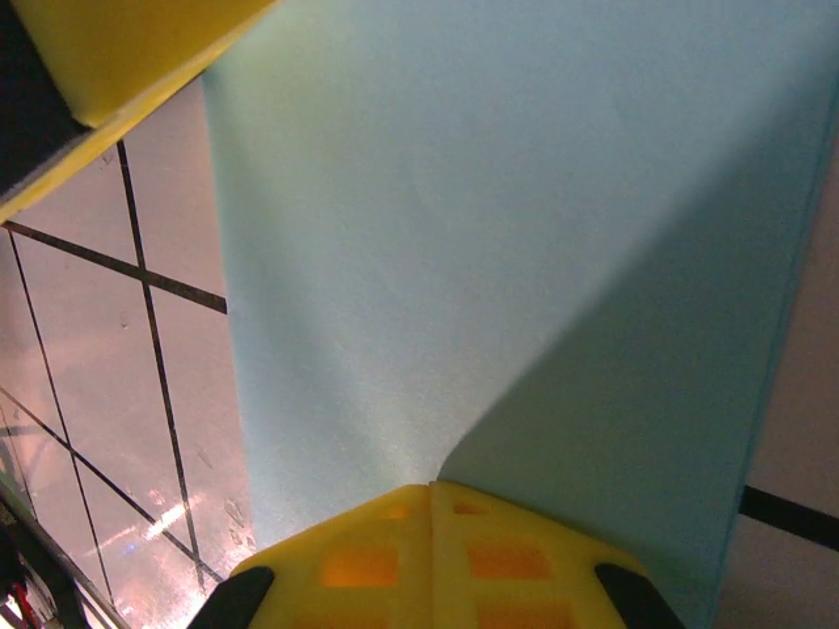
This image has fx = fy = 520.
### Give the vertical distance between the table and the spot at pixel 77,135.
0.038 meters

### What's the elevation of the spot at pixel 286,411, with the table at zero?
0.000 meters

